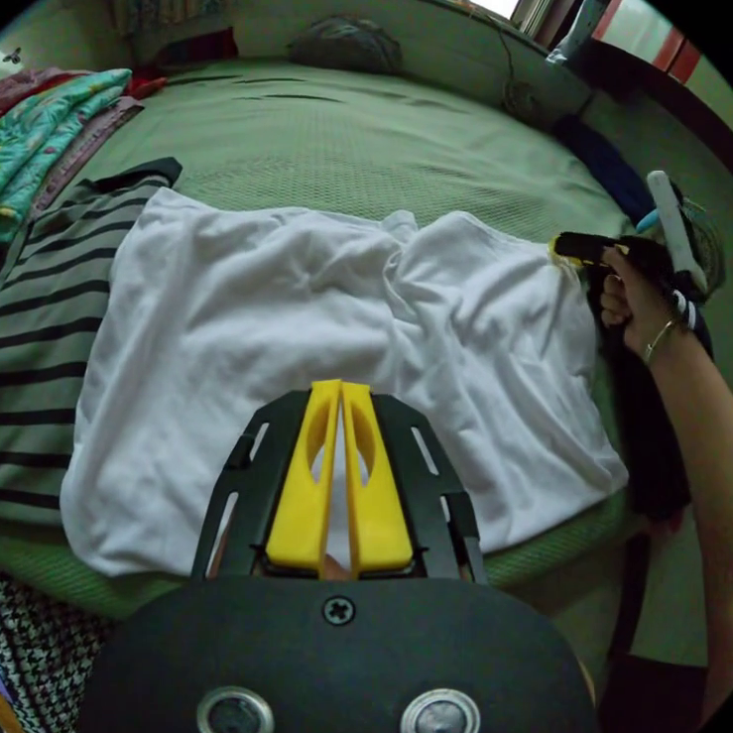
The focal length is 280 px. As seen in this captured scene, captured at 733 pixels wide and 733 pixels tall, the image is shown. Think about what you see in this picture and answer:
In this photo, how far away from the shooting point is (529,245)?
40.7 centimetres

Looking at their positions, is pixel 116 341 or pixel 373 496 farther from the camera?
pixel 116 341

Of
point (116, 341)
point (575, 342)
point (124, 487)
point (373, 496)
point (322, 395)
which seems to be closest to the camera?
point (373, 496)

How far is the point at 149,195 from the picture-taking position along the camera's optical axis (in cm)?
23.1

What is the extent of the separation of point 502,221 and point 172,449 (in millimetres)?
556

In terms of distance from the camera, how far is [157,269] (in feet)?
0.636

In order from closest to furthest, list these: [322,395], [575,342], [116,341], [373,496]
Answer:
[373,496] → [322,395] → [116,341] → [575,342]

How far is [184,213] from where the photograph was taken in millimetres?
216

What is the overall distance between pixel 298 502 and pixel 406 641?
4.5cm

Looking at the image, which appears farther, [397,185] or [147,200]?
[397,185]

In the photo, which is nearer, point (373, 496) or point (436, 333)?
point (373, 496)

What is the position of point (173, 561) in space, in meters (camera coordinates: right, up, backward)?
(-0.163, -0.161, -0.160)

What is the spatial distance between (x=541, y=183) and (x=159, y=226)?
0.835m

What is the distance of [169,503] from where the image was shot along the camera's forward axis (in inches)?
6.93

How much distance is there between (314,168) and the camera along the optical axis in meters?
0.356

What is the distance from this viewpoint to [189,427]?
0.202 m

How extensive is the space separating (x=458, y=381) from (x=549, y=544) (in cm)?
21.9

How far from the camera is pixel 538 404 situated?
29.7cm

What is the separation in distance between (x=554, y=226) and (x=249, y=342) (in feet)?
2.023

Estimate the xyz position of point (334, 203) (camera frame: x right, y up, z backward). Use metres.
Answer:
(-0.038, 0.212, -0.330)

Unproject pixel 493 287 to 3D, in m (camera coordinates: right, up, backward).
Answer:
(0.162, 0.104, -0.333)

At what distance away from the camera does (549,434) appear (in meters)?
0.285

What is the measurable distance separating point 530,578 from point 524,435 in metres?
0.168
